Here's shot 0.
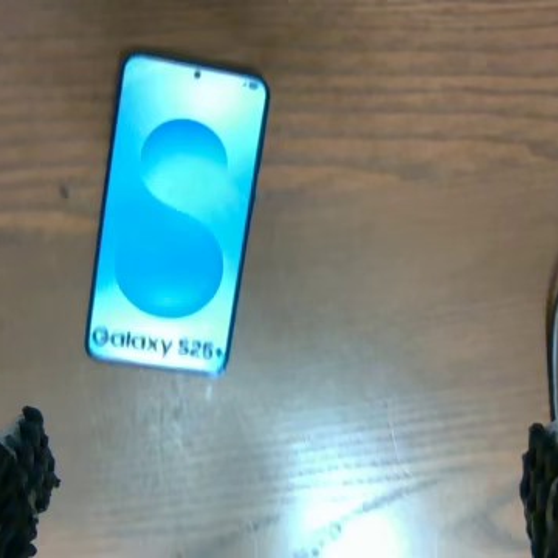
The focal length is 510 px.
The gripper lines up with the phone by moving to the left.
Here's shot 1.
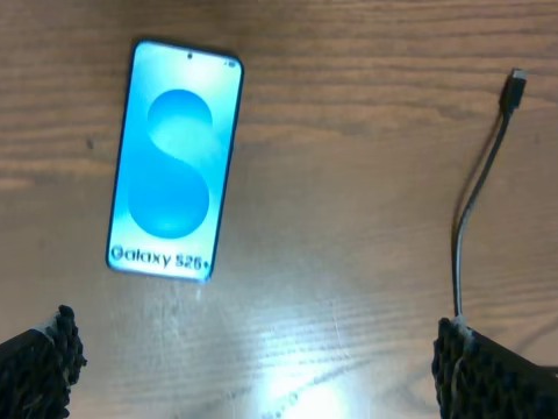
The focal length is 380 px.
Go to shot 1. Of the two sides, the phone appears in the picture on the left.
